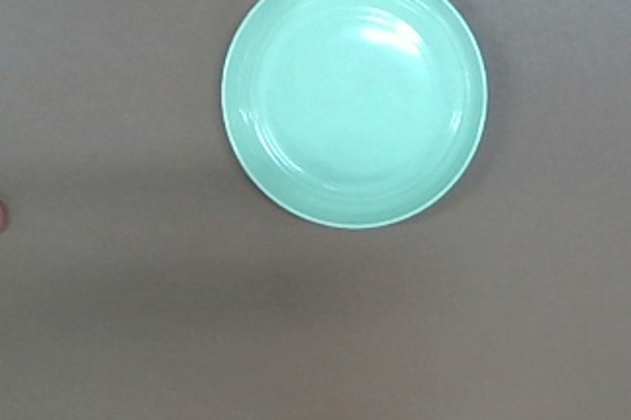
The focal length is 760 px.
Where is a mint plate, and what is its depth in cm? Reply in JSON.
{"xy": [353, 93], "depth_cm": 58.6}
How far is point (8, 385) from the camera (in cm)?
63.4
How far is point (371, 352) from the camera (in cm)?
62.2
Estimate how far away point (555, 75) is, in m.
0.584
